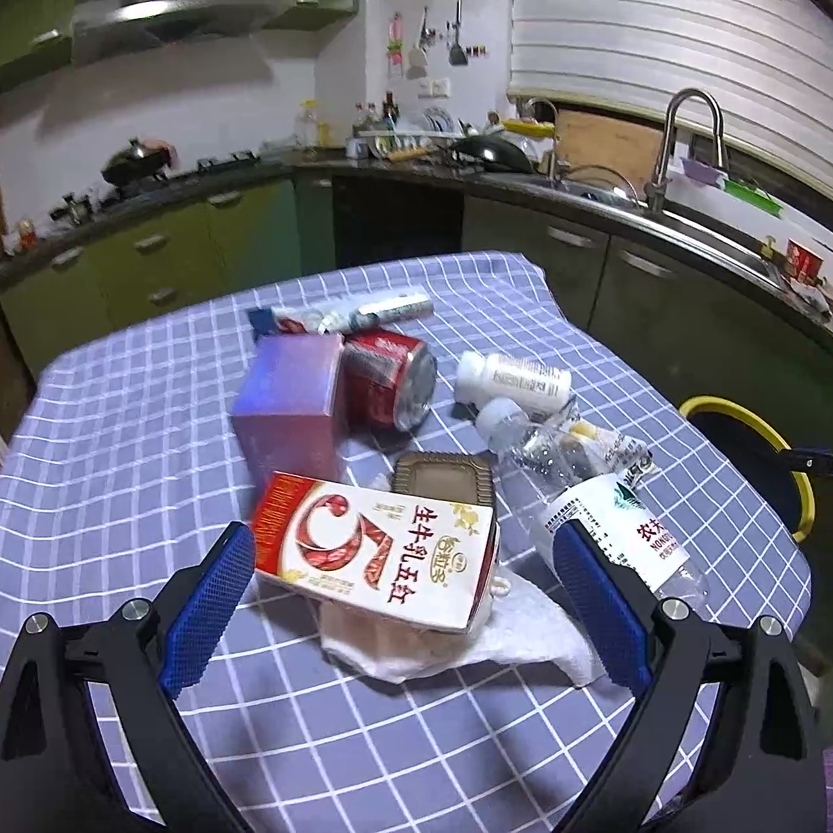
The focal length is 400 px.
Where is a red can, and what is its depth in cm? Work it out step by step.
Position in the image: (390, 368)
Opposite edges: (380, 427), (394, 332)
Span in the image = sqrt((394 - 380)^2 + (427 - 332)^2) = 96 px
Physical span: about 6.3 cm
Distance from the camera = focal length * physical span / span in the image = 400 * 6.3 / 96 = 26.2 cm
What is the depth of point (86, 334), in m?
1.091
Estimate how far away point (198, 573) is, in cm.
8.1
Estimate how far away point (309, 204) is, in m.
1.357
